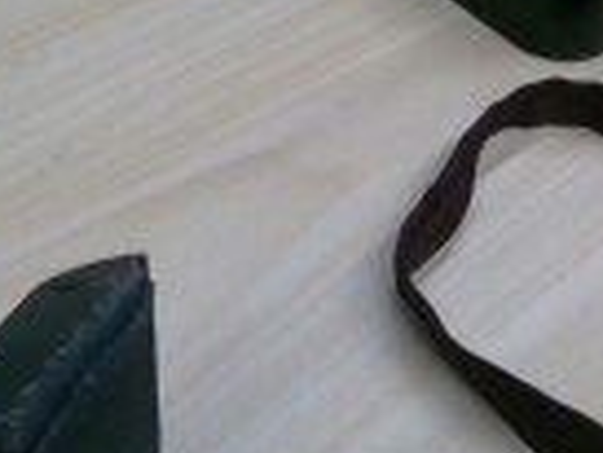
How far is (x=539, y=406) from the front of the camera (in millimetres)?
177

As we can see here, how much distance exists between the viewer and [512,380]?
0.180 metres

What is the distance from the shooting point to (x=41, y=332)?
86 millimetres

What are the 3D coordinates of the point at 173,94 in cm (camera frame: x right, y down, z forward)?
(-3.0, -3.2, 23.7)

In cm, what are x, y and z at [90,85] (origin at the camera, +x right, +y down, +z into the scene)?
(-5.1, -3.4, 23.8)

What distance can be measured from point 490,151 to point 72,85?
10.2cm

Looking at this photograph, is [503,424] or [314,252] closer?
[503,424]

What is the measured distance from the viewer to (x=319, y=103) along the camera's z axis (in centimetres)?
23.5

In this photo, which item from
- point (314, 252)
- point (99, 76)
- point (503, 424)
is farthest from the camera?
point (99, 76)

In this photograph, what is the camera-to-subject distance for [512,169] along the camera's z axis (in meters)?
0.223

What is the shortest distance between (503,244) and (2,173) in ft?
0.372

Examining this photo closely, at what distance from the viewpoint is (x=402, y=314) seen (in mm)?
199

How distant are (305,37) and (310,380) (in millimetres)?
100

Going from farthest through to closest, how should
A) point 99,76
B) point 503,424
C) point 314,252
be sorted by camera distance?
point 99,76
point 314,252
point 503,424

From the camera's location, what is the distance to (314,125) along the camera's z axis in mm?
231

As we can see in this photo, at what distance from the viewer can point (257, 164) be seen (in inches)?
8.79

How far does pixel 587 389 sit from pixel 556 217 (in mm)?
44

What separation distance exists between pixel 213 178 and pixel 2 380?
0.145m

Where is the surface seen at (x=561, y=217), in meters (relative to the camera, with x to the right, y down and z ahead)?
(0.060, -0.002, 0.215)

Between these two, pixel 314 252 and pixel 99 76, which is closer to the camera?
pixel 314 252

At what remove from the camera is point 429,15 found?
255 millimetres
